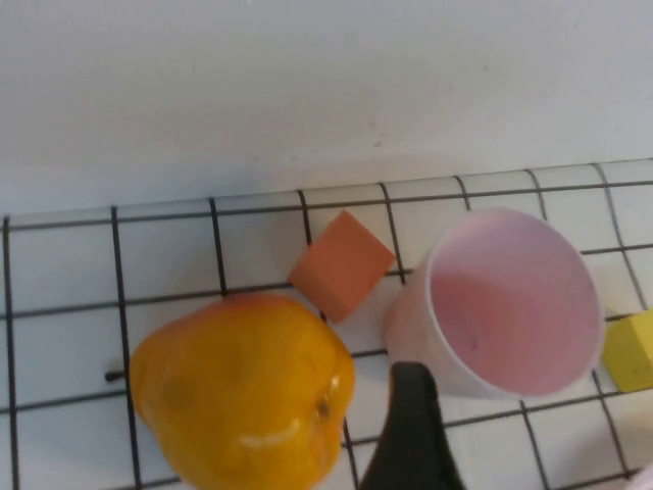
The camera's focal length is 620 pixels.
Input: Where along the depth axis is point (382, 354), counting from the camera? A rough figure will do.
Output: Depth: 13 in.
Input: From where the camera stands, is point (494, 179) or point (16, 458) closer?
Output: Pretty sure it's point (16, 458).
Input: Distance from point (16, 458) to point (382, 354)? A rough figure will do.
Output: Just about 7 in.
Input: Point (44, 460) vs point (399, 376): is the first one nearer the camera?
Output: no
